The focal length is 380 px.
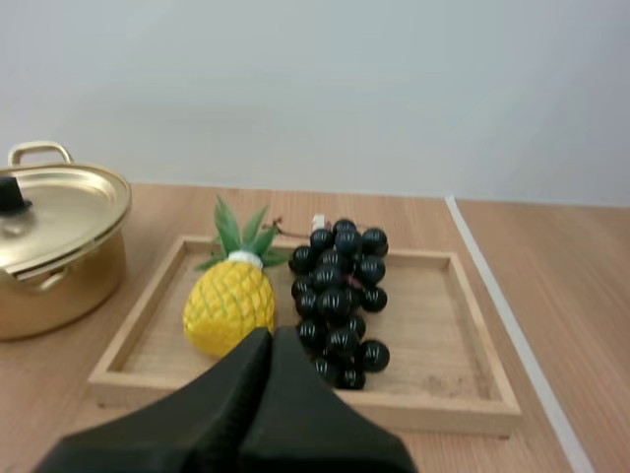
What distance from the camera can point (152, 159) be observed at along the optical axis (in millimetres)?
478

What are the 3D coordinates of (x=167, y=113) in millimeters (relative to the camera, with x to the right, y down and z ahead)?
(-177, -148, 443)

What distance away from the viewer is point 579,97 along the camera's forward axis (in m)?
0.41

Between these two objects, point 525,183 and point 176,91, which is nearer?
point 176,91

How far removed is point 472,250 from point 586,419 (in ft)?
0.60

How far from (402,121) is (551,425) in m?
0.33

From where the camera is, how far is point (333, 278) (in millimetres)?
261

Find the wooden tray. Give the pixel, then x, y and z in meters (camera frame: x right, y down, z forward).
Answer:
[448, 412], at (0.076, 0.102, 0.223)

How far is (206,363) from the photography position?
0.856ft

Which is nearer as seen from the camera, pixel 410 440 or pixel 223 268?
pixel 410 440

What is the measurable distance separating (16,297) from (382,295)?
24.6 cm

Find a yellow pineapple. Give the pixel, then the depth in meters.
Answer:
[228, 308], 0.232 meters

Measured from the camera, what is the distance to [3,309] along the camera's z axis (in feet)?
0.83

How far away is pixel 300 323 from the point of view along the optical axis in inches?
9.80

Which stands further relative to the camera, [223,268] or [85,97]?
[85,97]

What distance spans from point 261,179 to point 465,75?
0.863ft

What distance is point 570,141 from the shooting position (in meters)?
0.44

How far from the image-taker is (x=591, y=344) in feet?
0.97

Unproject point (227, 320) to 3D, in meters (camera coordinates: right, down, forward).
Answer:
(-0.056, 0.049, 0.231)
